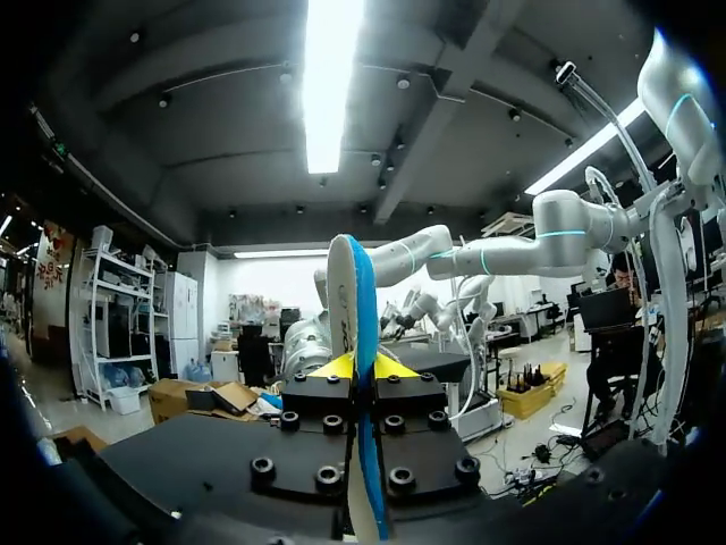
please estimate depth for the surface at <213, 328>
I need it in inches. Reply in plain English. The z-distance from the camera to the surface at <213, 328> is 158.2 inches.
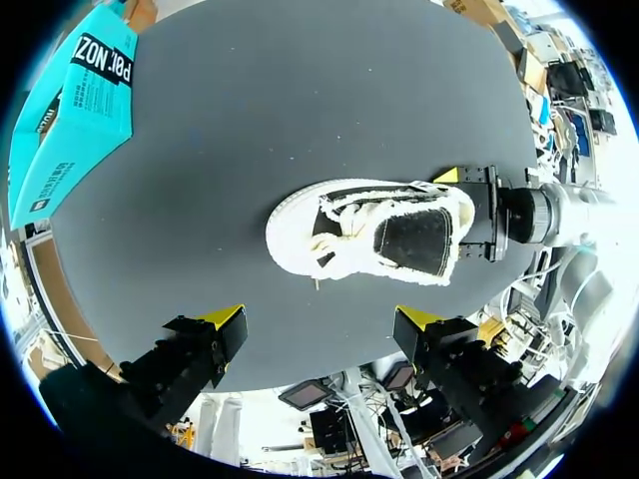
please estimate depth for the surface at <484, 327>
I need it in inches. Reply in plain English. The z-distance from the camera to the surface at <484, 327> is 57.4 inches.
